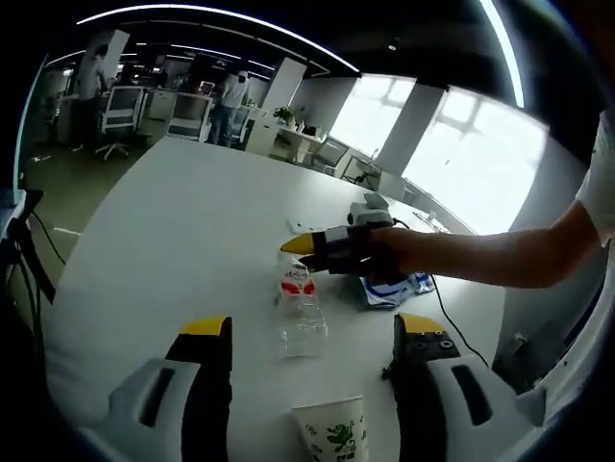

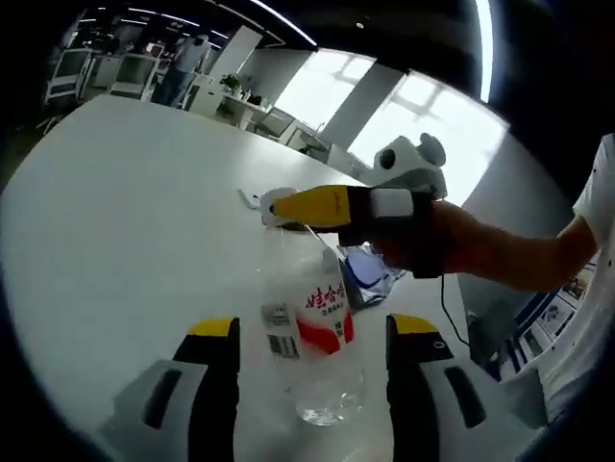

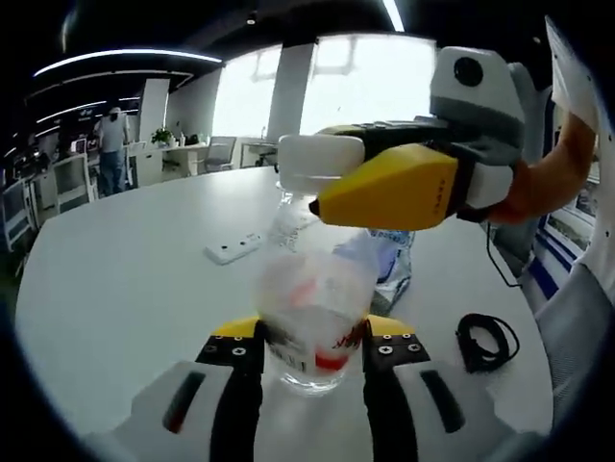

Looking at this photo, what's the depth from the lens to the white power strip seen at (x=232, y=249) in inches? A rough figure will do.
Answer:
12
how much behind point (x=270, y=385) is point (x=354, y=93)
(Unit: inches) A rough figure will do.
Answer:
80
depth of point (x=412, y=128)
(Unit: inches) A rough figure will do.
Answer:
4
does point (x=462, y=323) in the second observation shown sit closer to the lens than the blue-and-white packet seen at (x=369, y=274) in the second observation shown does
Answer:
no
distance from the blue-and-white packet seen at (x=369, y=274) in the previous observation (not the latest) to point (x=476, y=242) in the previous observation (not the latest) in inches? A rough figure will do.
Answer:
9
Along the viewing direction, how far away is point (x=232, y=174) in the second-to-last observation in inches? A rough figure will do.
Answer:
15
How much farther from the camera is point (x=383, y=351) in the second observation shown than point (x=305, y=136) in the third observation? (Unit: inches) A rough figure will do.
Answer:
6
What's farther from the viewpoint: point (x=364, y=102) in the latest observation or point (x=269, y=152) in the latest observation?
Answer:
point (x=269, y=152) in the latest observation
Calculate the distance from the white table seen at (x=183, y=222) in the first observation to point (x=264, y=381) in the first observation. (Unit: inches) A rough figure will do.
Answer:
12
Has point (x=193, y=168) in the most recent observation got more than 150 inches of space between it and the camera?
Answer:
no
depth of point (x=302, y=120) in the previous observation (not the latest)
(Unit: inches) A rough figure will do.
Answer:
132
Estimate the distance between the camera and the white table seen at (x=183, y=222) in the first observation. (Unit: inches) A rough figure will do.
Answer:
13
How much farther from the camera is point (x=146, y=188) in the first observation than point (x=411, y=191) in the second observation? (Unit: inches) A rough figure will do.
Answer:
7
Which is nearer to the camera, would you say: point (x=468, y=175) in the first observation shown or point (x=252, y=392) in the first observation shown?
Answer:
point (x=252, y=392) in the first observation shown
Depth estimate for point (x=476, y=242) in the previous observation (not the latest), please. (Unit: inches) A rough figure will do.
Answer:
6
